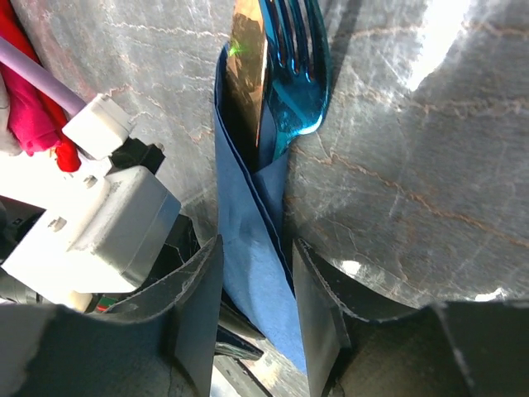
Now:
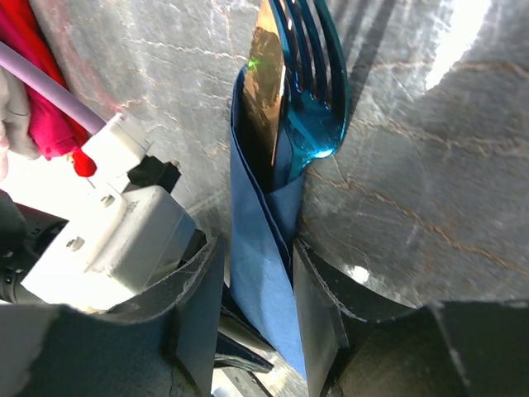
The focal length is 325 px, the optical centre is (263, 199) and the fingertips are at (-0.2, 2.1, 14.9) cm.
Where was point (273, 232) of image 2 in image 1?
[260, 211]
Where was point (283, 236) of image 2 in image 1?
[270, 216]
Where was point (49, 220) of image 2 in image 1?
[30, 209]
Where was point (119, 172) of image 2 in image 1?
[102, 155]
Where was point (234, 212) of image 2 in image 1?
[220, 195]
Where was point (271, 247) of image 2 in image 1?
[258, 227]
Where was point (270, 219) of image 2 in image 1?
[257, 198]
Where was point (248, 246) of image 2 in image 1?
[235, 228]
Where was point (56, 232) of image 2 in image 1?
[36, 221]
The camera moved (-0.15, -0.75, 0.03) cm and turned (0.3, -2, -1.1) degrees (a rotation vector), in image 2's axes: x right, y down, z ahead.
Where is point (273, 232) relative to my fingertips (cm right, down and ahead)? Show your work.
Match in image 1: (260, 211)
Lens distortion: small
Without the rotation = (260, 211) rotated by (-0.3, 2, 1.1) degrees = (271, 213)
Parallax in y = 213 - 232 = -19 px
Pixels from centre = 213 - 199 = 14 px
Depth = (focal length · move down - pixels from centre · move ahead) / parallax = (325 · (-0.75) - 14 · 0.03) / (-19) = (-243.75 - 0.42) / (-19) = -244.17 / (-19) = 12.9 cm
Right of the camera = (x - centre x) · depth / focal length = (273 - 263) · 12.9 / 325 = 0.4 cm
Down from the camera = (y - centre y) · depth / focal length = (232 - 199) · 12.9 / 325 = 1.3 cm
Offset = (right, down, depth) - fingertips = (0.4, 1.3, 12.9) - (-0.2, 2.1, 14.9) = (0.6, -0.8, -2.0) cm
Between the fingers? no
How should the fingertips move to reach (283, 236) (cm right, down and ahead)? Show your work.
Match in image 1: (270, 216)
Lens distortion: small
Without the rotation = (270, 216) rotated by (-0.3, 2, 1.1) degrees = (281, 218)
Parallax in y = 218 - 236 = -18 px
Pixels from centre = 218 - 199 = 19 px
Depth = (focal length · move down - pixels from centre · move ahead) / parallax = (325 · (-0.75) - 19 · 0.03) / (-18) = (-243.75 - 0.57) / (-18) = -244.32 / (-18) = 13.6 cm
Right of the camera = (x - centre x) · depth / focal length = (283 - 263) · 13.6 / 325 = 0.8 cm
Down from the camera = (y - centre y) · depth / focal length = (236 - 199) · 13.6 / 325 = 1.5 cm
Offset = (right, down, depth) - fingertips = (0.8, 1.5, 13.6) - (-0.2, 2.1, 14.9) = (1.0, -0.6, -1.3) cm
Between the fingers? maybe
